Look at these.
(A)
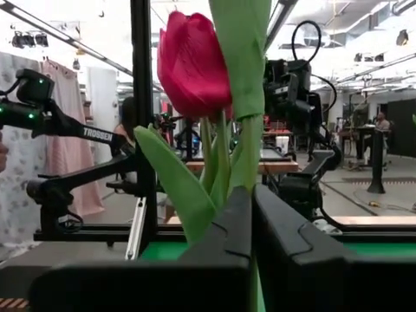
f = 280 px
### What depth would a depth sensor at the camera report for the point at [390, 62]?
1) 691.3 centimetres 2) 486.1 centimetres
2

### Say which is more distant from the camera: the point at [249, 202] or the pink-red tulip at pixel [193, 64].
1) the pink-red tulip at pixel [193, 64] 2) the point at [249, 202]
1

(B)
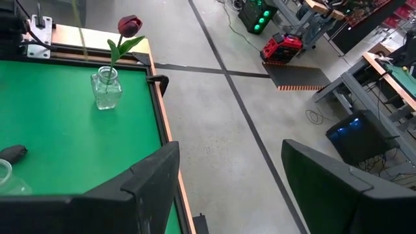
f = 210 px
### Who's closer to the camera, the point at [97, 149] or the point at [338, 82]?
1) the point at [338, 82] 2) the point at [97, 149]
2

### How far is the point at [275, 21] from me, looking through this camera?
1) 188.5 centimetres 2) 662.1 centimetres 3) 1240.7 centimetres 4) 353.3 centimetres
4

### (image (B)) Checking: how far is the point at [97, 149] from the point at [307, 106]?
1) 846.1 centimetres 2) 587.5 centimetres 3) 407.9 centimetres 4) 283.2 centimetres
4

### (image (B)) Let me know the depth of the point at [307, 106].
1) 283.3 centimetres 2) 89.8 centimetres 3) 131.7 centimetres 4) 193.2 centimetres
1

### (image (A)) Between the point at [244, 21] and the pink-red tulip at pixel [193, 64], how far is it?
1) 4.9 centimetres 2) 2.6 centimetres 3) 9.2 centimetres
2

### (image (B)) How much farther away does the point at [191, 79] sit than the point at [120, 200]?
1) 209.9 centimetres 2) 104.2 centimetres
1

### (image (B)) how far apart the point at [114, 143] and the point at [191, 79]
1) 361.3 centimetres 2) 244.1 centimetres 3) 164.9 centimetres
3

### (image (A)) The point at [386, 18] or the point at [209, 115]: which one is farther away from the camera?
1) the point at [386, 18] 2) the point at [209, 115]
1

